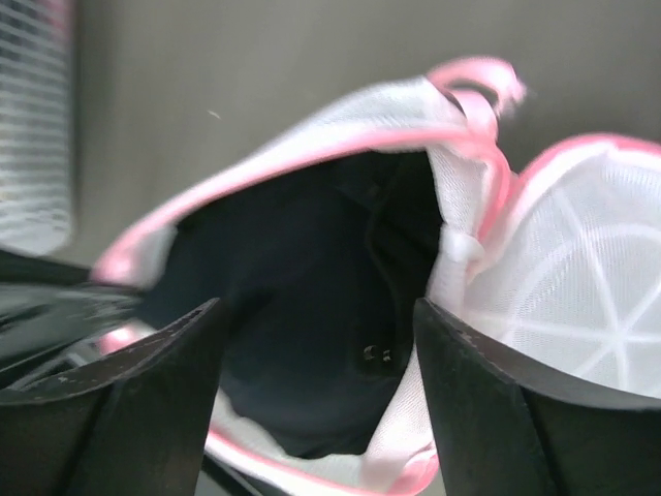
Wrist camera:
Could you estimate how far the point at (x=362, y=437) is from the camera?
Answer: Somewhere near 0.170 m.
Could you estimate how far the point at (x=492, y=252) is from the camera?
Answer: Somewhere near 0.157 m.
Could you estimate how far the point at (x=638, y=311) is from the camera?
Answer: Somewhere near 0.162 m.
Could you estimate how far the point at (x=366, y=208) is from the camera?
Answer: Somewhere near 0.155 m.
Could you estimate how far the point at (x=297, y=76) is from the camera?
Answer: Somewhere near 0.259 m.
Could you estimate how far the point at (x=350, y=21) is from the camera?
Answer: Somewhere near 0.241 m.
